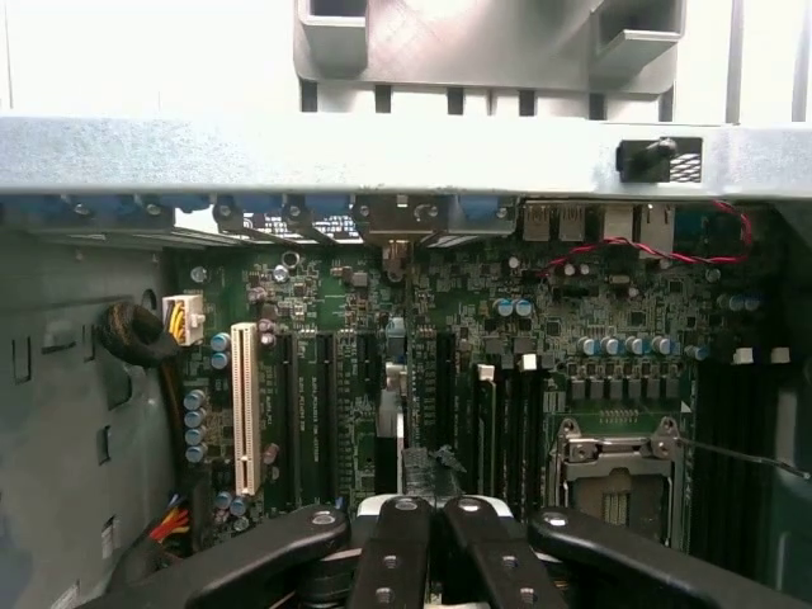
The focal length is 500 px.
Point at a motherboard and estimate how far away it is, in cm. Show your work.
Pixel: (530, 355)
Edge pixels: (182, 368), (695, 376)
Span in pixels = √((695 - 182)² + (376 - 368)²) = 513 px
True span ≈ 27.3 cm
Depth = focal length · true span / span in pixels = 500 · 27.3 / 513 = 26.6 cm
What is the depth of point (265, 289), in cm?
25.6
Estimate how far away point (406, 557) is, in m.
0.086
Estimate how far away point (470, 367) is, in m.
0.263
